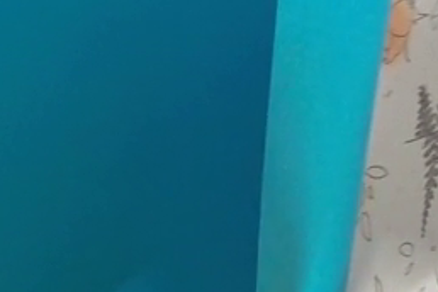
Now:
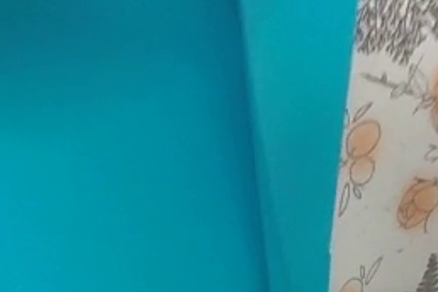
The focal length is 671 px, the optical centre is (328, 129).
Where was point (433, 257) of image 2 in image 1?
[422, 90]
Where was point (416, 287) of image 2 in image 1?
[414, 132]
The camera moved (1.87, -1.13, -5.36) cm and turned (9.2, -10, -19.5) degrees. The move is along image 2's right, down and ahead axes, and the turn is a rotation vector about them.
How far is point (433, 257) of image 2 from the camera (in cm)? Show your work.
Same point in image 1: (422, 90)
Lens distortion: small
Without the rotation = (422, 90) rotated by (-9.2, 10, 19.5) degrees = (534, 253)
Parallax in x = 534 − 433 = 101 px
Pixels from centre = 534 − 328 = 206 px
Depth = (focal length × move right − pixels from centre × move ahead) / parallax = (671 × 1.87 − 206 × (-5.36)) / 101 = (1254.77 − (-1104.16)) / 101 = 2358.93 / 101 = 23.4 cm
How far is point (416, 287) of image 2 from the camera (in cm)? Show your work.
Same point in image 1: (414, 132)
Lens distortion: small
Without the rotation = (414, 132) rotated by (-9.2, 10, 19.5) degrees = (512, 292)
Parallax in x = 512 − 416 = 96 px
Pixels from centre = 512 − 328 = 184 px
Depth = (focal length × move right − pixels from centre × move ahead) / parallax = (671 × 1.87 − 184 × (-5.36)) / 96 = (1254.77 − (-986.24)) / 96 = 2241.01 / 96 = 23.3 cm
